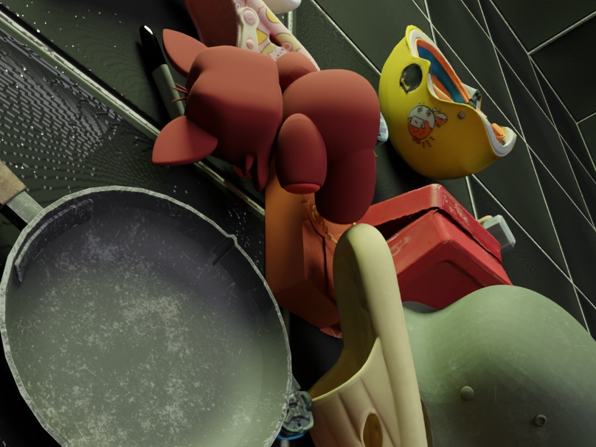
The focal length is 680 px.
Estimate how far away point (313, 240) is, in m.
0.635
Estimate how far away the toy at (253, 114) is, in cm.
59.3
